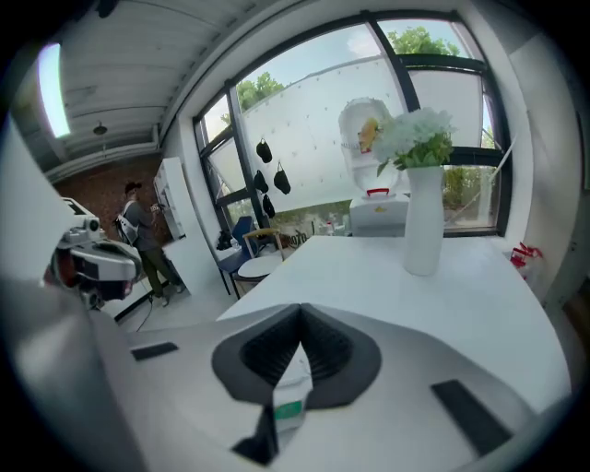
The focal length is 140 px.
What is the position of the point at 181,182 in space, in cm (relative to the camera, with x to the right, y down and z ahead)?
(-165.9, -73.5, 156.0)

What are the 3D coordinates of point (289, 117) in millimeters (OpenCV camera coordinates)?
(-80, -1147, 1132)

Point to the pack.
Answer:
(289, 392)

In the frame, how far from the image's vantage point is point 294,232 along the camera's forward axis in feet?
4.29

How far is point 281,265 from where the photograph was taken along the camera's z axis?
46.5 centimetres

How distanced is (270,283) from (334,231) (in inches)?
39.73

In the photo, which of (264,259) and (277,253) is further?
(277,253)

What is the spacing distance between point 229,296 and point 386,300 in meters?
1.71

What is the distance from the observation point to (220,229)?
212.2 cm

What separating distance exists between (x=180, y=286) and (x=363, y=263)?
255.5 centimetres

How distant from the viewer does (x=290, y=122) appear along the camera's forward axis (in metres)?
1.15

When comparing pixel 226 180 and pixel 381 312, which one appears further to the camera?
pixel 226 180

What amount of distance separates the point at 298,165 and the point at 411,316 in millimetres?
1409

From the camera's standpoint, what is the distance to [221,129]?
60.42 inches

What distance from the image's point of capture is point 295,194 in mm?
1447

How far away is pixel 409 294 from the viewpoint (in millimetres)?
230

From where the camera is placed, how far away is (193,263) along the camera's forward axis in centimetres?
169.7

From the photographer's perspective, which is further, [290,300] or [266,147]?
[266,147]
